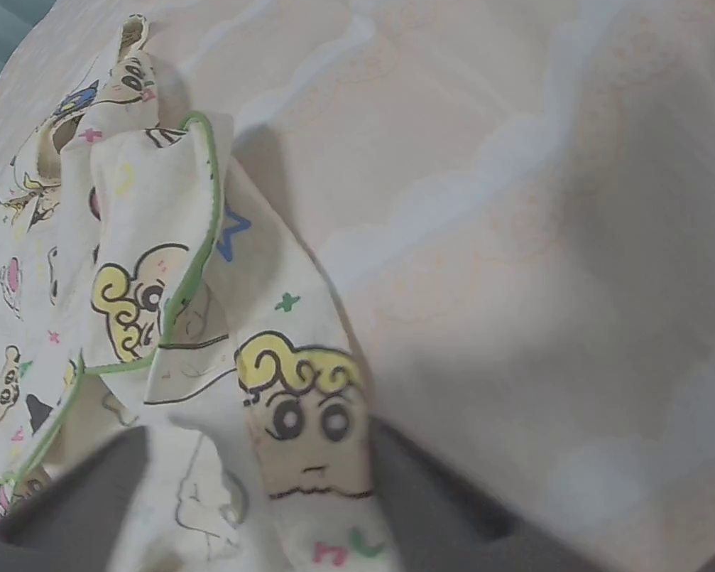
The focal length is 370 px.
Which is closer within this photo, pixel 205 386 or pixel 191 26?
pixel 205 386

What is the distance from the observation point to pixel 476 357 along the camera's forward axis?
86 mm

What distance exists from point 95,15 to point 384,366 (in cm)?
51.0

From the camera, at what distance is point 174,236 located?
0.331ft

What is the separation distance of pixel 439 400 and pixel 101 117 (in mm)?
155

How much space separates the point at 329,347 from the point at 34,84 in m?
0.588

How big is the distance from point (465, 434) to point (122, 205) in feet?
0.377

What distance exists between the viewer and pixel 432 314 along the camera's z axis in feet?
0.300

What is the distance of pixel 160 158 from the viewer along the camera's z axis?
9.8cm

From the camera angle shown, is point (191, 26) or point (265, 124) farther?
point (191, 26)

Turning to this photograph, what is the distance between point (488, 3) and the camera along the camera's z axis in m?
0.098

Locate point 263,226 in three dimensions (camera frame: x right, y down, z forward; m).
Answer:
(-0.028, -0.018, 0.107)

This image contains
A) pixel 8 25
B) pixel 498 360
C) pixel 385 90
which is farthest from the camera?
pixel 8 25

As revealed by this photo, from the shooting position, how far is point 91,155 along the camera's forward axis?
104mm

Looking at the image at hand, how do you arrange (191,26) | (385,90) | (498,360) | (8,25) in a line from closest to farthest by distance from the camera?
(498,360) < (385,90) < (191,26) < (8,25)

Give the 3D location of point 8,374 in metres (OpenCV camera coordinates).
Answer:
(-0.194, 0.060, 0.147)

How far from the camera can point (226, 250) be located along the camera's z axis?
10.3cm

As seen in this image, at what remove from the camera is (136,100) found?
0.418 feet

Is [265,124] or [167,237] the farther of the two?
[265,124]

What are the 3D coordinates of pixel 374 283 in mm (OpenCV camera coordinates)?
(5, -1, 99)

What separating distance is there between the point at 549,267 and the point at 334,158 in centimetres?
6.9

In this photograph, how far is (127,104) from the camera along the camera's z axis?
123 mm

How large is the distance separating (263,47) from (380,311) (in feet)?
0.428
